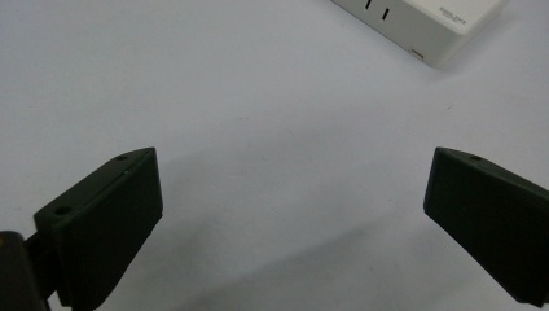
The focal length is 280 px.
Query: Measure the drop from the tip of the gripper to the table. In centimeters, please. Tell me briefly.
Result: I'd estimate 1.6 centimeters.
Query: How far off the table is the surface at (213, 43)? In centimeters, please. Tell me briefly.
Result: It's 0.0 centimeters up.
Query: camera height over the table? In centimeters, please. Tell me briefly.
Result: The camera is at 11.5 centimeters.
